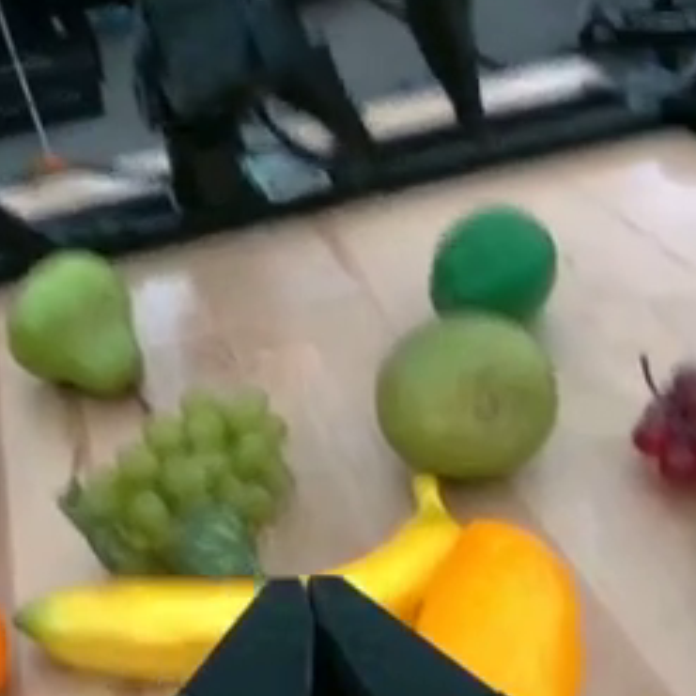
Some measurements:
A grasp on the green round fruit near (x=469, y=393) requires a jaw opening of about 7.8 centimeters.
From the viewpoint of this photo, the banana near (x=136, y=629) is 35.2 centimeters away.
The direct distance between the green round fruit near (x=469, y=393) and the banana near (x=136, y=629) works out to 17.3 centimeters.
